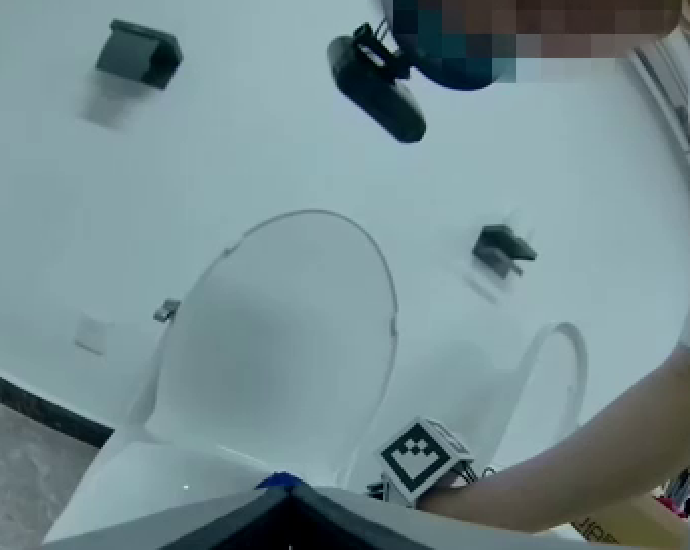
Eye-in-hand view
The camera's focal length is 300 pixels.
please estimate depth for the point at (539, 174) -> 102.8 cm
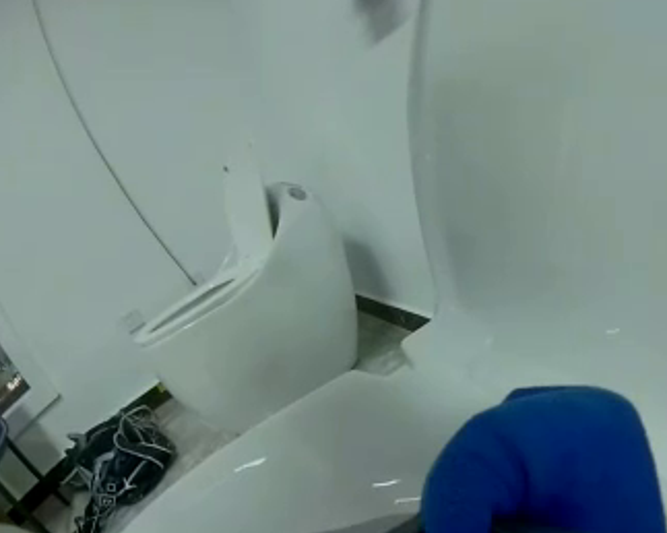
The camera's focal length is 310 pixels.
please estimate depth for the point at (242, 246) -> 108.1 cm
